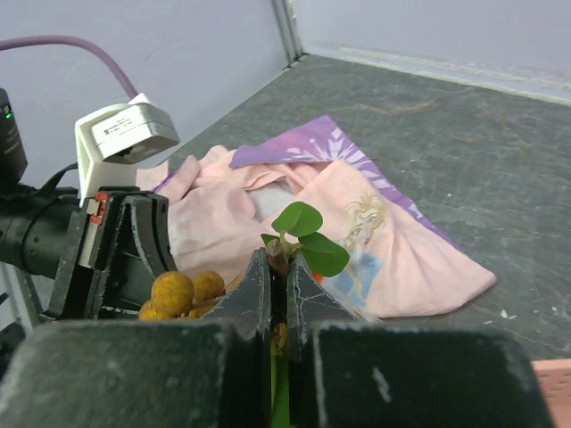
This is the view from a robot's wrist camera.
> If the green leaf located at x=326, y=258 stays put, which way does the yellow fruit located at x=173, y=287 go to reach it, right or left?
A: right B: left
A
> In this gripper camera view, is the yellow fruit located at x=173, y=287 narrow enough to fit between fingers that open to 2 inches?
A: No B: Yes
B
